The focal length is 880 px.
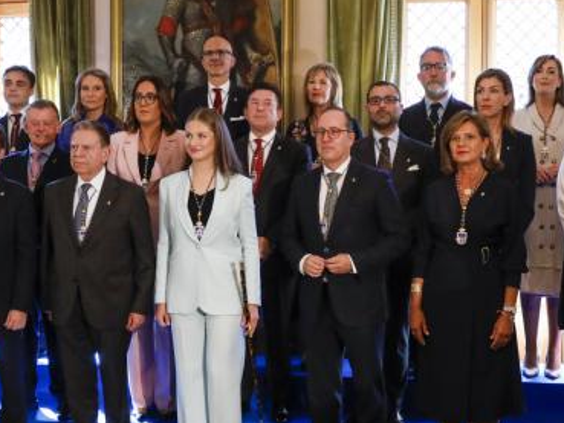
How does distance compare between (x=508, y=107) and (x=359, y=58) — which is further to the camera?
(x=359, y=58)

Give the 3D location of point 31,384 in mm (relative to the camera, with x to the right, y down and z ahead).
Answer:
(-1317, 909, 4668)

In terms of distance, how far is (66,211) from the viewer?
4.04 meters

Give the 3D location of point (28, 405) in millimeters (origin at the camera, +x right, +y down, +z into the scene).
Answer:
(-1336, 1024, 4676)

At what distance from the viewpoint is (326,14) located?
612 cm

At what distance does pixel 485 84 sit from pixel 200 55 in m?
2.59

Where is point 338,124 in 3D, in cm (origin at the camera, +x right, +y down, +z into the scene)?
(24, -37, 380)

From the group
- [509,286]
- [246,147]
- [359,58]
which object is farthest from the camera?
[359,58]

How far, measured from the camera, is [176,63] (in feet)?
20.5

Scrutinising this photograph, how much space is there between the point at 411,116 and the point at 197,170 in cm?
136

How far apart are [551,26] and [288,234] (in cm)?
331

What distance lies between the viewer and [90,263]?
399 centimetres

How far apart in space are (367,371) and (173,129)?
1.56 meters

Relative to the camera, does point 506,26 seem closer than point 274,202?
No

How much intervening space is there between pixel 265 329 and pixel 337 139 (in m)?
1.13

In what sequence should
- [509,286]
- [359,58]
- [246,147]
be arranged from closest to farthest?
1. [509,286]
2. [246,147]
3. [359,58]

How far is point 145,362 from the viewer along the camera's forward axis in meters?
4.56

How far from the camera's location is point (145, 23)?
20.7 feet

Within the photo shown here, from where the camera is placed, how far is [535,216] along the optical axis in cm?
468

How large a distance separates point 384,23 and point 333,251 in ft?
8.61

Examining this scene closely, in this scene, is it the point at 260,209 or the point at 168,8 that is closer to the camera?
the point at 260,209

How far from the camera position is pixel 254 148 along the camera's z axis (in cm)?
438

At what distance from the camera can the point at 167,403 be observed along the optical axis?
4.56m
